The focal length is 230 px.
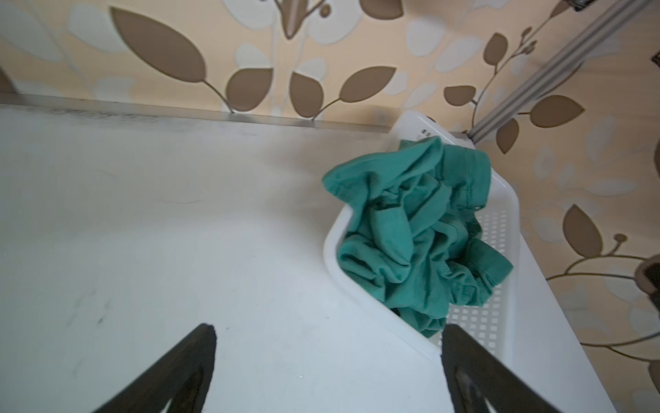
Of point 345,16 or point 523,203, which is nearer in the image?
point 345,16

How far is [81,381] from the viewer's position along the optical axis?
0.22m

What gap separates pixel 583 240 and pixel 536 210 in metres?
0.10

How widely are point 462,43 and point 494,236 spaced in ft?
1.11

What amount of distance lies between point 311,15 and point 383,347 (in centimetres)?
45.6

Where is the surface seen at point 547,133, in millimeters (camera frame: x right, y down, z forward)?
(528, -164, 557)

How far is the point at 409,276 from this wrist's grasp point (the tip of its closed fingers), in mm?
235

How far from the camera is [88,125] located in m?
0.33

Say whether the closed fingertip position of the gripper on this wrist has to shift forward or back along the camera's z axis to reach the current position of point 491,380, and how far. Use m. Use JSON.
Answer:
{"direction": "back", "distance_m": 0.028}

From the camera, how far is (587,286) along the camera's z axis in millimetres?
517

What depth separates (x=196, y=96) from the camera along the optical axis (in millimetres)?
389

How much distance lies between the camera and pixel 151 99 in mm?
374

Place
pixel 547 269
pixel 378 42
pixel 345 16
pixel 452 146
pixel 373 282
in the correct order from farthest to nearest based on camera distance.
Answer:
1. pixel 547 269
2. pixel 452 146
3. pixel 378 42
4. pixel 345 16
5. pixel 373 282

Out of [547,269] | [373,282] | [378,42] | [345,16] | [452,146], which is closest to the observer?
[373,282]

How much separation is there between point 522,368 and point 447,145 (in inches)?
15.33

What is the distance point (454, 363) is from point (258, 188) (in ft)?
1.12

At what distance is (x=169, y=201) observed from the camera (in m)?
0.32

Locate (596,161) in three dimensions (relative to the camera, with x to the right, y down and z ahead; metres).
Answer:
(0.567, -0.087, 0.486)

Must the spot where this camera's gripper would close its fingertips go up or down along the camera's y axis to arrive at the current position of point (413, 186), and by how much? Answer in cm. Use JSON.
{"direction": "up", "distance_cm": 7.7}

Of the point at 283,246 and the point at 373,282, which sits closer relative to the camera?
the point at 373,282

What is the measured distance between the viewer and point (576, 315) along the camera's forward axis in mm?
530

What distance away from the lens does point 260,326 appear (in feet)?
0.96

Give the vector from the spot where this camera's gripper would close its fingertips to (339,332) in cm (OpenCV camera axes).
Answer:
(1.4, 11.3, 22.6)

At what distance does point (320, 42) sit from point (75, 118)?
0.37 metres

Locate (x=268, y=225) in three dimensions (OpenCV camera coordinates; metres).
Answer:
(-0.093, 0.029, 0.352)

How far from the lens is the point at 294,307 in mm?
315

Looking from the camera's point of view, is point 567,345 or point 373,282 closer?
point 373,282
